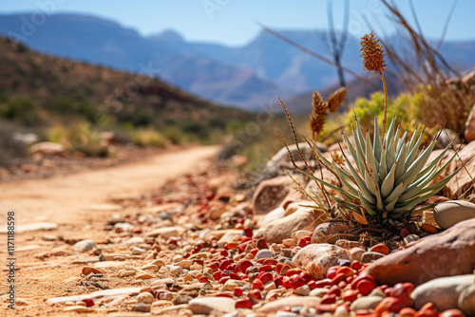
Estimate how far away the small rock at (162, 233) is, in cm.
442.2
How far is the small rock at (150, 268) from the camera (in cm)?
322.1
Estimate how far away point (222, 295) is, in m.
2.469
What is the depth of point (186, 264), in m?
3.260
